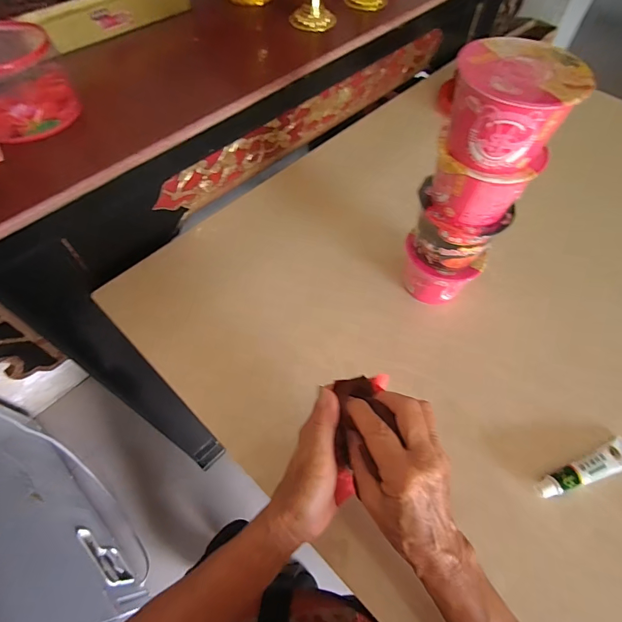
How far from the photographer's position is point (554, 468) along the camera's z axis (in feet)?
1.279

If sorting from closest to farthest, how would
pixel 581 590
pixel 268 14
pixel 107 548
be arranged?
1. pixel 581 590
2. pixel 268 14
3. pixel 107 548

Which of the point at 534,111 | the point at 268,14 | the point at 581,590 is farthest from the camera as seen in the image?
the point at 268,14

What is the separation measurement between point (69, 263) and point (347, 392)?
37.9cm

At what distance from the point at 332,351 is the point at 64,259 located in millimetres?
340

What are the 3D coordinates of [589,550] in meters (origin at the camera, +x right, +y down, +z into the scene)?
(0.270, 0.233, 0.369)

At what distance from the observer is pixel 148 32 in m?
0.567

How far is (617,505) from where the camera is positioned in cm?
38.5

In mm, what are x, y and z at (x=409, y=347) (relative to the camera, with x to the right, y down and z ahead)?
(122, 45, 469)

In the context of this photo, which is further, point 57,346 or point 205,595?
point 57,346

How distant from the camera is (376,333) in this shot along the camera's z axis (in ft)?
1.542

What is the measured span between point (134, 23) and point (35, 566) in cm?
97.4

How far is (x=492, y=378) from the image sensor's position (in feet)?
1.466

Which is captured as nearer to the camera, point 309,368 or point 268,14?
point 309,368

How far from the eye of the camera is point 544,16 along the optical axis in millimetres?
1815

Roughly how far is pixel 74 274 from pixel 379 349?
1.292 feet

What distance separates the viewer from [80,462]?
1.173 m

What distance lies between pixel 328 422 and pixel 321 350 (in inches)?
6.76

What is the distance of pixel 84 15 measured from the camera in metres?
0.501

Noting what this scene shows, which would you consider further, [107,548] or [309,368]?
[107,548]

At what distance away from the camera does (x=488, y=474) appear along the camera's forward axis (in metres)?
0.394

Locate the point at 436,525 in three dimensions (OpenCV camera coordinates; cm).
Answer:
(8.9, 15.3, 27.1)

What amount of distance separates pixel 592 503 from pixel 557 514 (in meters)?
0.041
